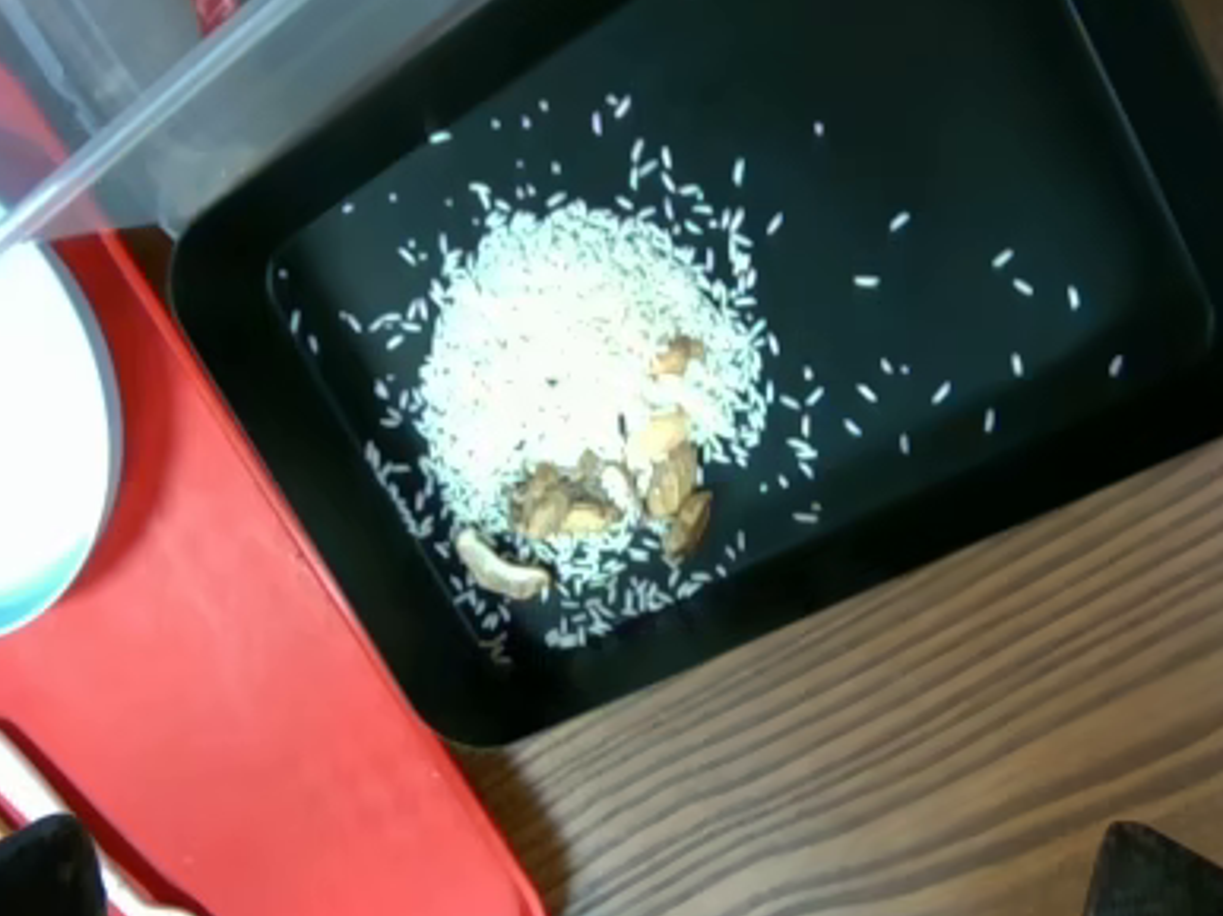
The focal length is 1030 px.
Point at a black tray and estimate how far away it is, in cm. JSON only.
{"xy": [986, 55], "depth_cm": 27.4}
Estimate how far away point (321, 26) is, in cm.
23.6
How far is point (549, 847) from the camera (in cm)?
37.7
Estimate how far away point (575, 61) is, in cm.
29.9
